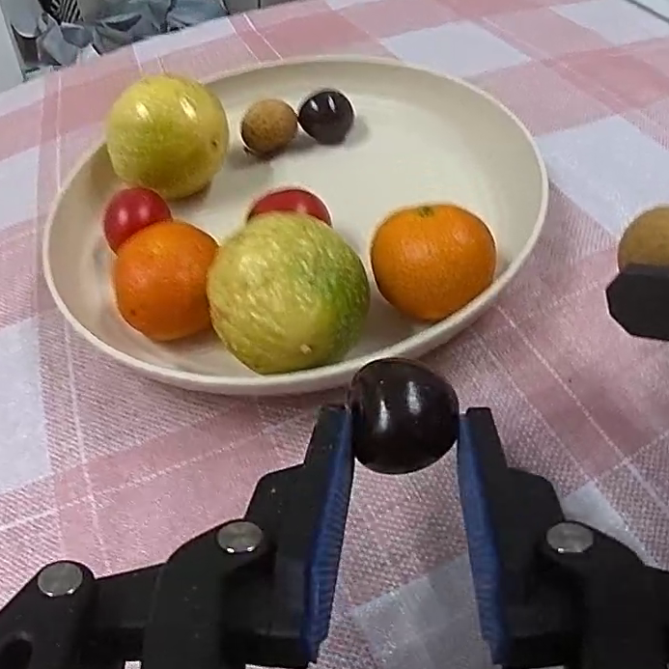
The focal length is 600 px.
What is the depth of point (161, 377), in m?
0.155
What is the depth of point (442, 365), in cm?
18.8
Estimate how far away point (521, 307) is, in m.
0.205
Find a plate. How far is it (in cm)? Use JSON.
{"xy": [429, 141], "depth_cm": 27.1}
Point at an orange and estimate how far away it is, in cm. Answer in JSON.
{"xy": [160, 267], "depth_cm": 17.4}
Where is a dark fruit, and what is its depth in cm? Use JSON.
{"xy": [402, 406], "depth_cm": 11.6}
